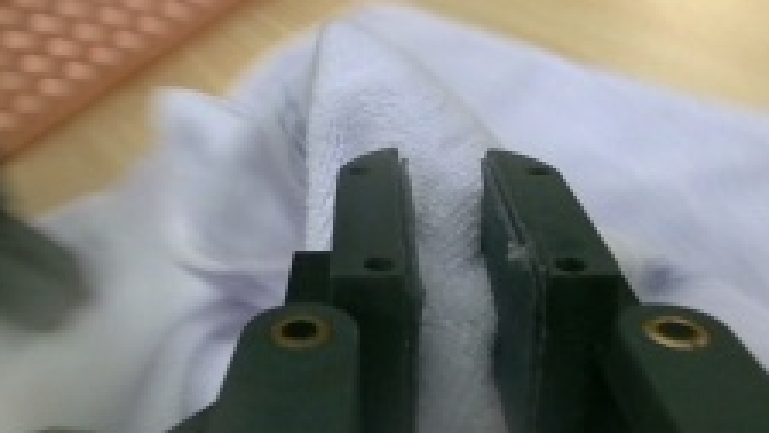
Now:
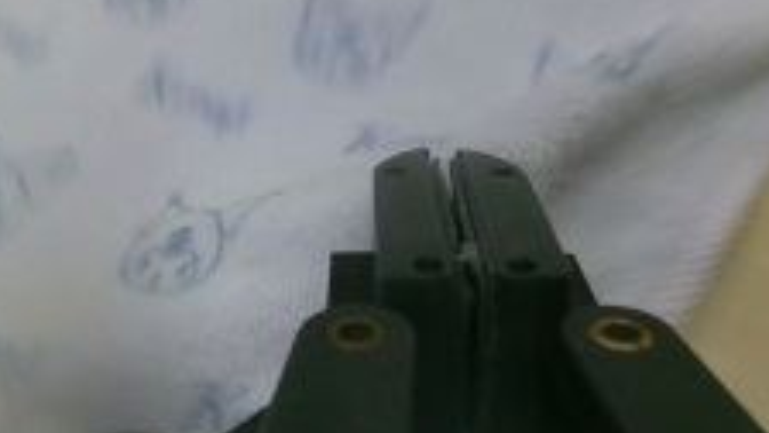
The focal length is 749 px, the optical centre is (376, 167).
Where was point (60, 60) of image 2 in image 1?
hidden
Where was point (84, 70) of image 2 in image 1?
hidden
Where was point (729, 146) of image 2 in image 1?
out of view
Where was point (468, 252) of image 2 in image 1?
on the gripper
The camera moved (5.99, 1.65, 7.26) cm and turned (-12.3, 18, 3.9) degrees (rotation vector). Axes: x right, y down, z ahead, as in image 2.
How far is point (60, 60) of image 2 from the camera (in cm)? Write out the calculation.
Same point in image 1: hidden, so can't triangulate
Estimated depth ≈ 18.8 cm
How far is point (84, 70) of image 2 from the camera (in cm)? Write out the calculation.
Same point in image 1: hidden, so can't triangulate
Estimated depth ≈ 18.5 cm
